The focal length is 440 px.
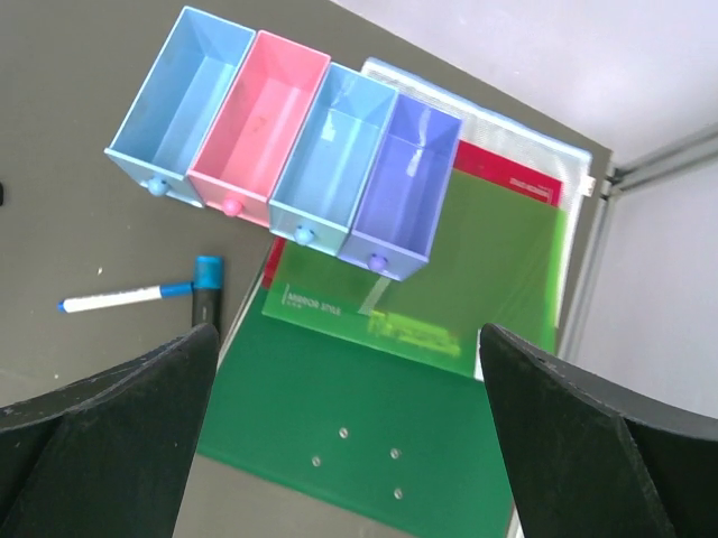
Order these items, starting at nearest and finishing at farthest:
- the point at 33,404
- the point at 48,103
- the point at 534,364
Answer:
the point at 33,404 < the point at 534,364 < the point at 48,103

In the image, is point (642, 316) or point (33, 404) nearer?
point (33, 404)

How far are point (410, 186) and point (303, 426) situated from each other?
280mm

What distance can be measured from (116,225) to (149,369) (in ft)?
1.323

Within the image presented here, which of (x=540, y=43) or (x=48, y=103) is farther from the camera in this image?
(x=540, y=43)

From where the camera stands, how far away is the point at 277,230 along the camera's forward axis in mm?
448

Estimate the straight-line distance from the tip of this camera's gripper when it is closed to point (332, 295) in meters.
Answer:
0.294

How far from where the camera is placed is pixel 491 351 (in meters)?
0.136

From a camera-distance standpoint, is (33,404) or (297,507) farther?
(297,507)

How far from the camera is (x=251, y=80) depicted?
446 mm

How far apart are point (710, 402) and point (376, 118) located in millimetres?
435

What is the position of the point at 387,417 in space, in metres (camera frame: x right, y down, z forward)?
(0.027, 0.138, 0.418)

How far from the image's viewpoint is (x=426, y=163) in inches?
20.15

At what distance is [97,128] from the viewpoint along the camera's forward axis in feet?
1.480

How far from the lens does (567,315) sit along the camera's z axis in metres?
0.552

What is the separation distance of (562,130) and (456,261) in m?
0.262

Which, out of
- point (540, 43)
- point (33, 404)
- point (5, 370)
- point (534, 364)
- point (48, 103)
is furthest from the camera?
point (540, 43)

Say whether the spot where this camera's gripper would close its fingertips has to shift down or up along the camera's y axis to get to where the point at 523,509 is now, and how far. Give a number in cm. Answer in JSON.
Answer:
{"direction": "down", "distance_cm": 4.0}

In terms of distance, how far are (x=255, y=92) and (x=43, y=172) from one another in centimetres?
22.7

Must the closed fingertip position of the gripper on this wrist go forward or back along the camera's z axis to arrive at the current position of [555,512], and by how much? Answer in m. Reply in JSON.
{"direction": "back", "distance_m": 0.055}

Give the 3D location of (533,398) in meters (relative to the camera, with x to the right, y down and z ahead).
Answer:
(0.042, 0.030, 0.105)

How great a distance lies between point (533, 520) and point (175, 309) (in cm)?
41.3

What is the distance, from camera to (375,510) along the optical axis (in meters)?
0.396

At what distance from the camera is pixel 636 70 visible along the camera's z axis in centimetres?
47.6

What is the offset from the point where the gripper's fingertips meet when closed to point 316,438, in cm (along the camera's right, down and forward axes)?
(-3.4, 13.0, 24.8)

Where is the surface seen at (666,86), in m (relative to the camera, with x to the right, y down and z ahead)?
(0.341, -0.206, 0.481)

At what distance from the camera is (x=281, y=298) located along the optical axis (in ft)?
1.390
